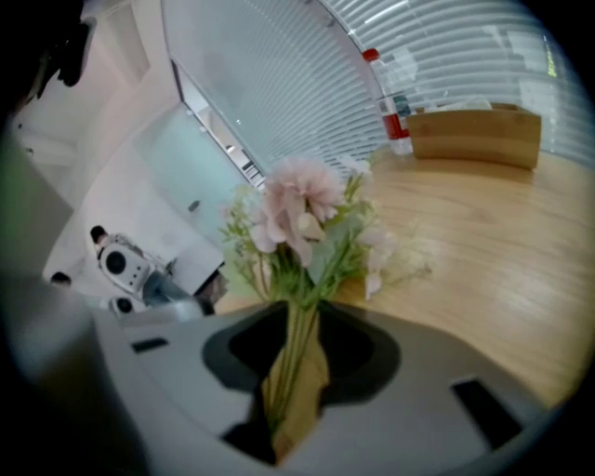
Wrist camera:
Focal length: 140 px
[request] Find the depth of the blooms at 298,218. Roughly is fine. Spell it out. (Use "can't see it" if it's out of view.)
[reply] four inches
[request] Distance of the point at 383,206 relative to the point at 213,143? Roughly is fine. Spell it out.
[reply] eighty-six inches
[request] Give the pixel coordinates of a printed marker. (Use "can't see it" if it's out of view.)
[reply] can't see it
